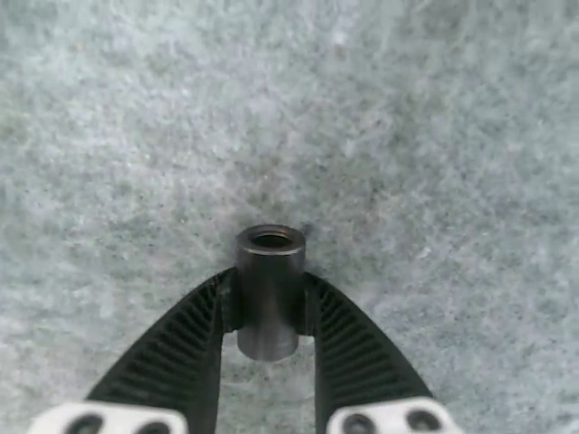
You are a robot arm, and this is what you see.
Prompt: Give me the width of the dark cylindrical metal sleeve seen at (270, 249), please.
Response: 1.8 centimeters

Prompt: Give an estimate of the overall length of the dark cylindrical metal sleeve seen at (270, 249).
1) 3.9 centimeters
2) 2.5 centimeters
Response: 1

